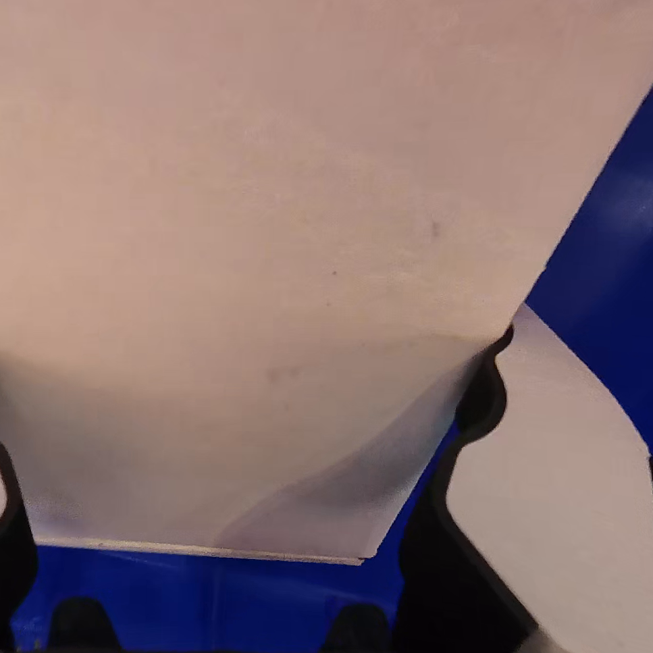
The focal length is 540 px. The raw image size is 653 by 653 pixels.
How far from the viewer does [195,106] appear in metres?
0.071

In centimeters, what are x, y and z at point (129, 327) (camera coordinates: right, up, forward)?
(-3.7, 0.0, 9.5)

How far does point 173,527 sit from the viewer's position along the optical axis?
0.138m

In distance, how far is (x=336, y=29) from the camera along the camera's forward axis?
0.068 meters

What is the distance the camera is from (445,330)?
10.6 cm

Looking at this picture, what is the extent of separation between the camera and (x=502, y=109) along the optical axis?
7.9cm

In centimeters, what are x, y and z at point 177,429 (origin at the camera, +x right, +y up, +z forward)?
(-3.3, -2.2, 11.4)

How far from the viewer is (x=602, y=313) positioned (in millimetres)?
194

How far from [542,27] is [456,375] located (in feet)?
0.207

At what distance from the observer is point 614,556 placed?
0.245ft

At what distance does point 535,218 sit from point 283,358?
4.8cm

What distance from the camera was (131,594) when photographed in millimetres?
159

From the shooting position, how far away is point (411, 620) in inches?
5.21

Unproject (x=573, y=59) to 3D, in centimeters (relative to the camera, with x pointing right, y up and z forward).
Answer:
(3.0, 3.4, 7.7)
